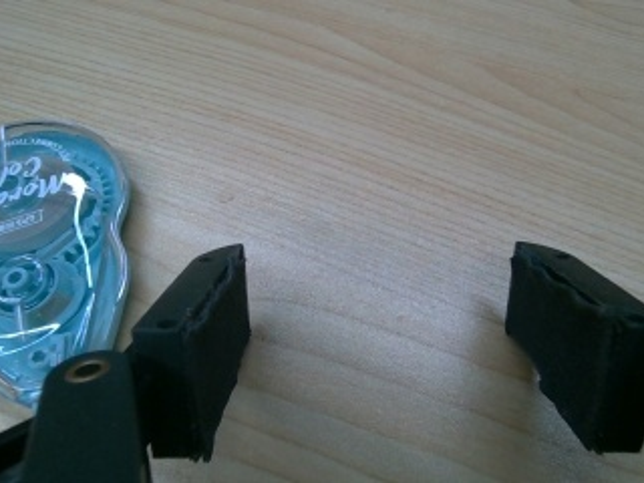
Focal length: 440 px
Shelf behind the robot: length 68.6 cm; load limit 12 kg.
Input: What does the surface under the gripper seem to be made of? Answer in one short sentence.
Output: It seems to be made of light wood or a wood-look laminate.
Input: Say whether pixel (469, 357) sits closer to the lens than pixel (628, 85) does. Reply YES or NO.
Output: YES
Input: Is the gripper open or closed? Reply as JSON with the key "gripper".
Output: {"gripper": "open"}
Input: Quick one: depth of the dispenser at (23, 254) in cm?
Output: 10.8 centimetres
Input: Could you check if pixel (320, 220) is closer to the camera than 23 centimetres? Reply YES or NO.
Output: YES
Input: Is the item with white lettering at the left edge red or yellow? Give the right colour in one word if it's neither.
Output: Blue
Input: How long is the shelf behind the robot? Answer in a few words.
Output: 68.6 cm long
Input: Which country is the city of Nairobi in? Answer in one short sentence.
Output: Nairobi is in Kenya.
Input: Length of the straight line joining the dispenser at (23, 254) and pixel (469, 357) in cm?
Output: 11.1 centimetres
